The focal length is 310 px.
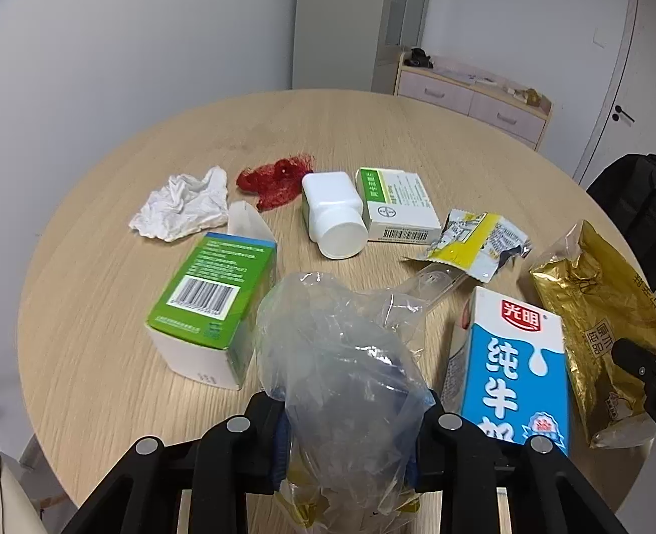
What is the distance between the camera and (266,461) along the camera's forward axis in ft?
0.21

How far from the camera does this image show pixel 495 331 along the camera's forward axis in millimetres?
144

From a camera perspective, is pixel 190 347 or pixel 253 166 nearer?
pixel 190 347

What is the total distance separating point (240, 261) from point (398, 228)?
0.13 m

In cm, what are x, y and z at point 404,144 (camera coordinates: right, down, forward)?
(10.9, -17.8, 41.4)

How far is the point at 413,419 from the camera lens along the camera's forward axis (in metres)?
0.08

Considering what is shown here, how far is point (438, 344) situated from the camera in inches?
7.31

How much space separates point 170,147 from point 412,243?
14.45 inches

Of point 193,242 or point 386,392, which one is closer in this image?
point 386,392

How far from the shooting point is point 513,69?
132.5cm

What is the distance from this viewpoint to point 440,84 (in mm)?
1274

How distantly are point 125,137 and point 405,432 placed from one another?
996mm

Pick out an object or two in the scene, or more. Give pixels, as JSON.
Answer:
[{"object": "clear plastic bag", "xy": [340, 365]}]

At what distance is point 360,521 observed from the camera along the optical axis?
7.3 cm

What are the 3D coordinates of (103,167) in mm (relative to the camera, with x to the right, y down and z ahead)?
(-344, -160, 363)

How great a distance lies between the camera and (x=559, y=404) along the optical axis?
11.1 cm

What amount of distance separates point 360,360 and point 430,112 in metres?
0.64

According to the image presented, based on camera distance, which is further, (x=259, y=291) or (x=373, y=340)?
(x=259, y=291)
